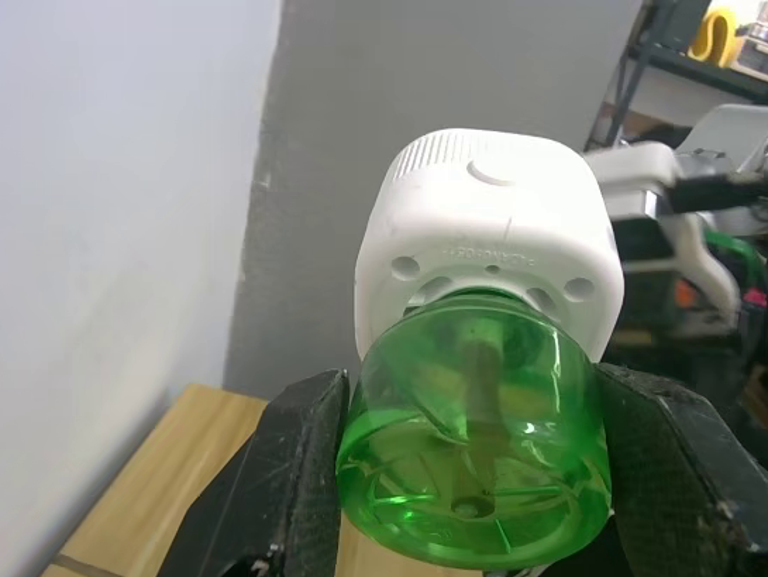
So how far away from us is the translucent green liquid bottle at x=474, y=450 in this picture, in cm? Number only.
8.0
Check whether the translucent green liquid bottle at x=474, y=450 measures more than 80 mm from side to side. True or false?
false
